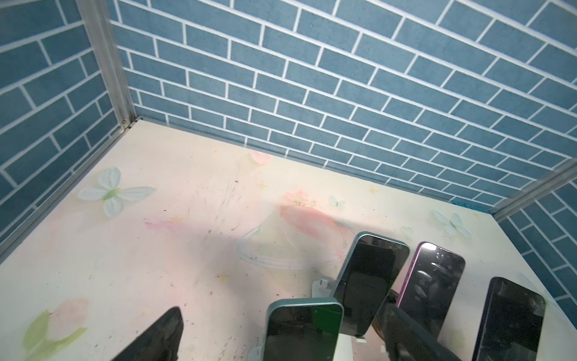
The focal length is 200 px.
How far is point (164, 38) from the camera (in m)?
0.419
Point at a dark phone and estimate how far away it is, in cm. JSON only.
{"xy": [437, 266], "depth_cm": 30.0}
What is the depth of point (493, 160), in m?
0.551
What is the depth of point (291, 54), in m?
0.420
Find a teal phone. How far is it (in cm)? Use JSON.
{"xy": [303, 321], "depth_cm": 17.3}
